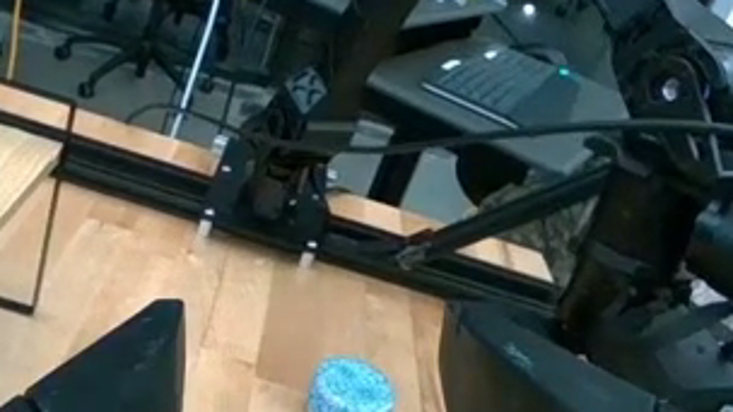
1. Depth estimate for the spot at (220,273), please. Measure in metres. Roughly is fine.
0.72
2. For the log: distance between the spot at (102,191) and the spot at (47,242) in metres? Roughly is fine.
0.13
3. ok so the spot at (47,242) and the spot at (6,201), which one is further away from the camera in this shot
spot at (47,242)
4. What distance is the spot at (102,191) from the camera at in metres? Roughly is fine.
0.76
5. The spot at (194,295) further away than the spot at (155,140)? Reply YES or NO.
NO
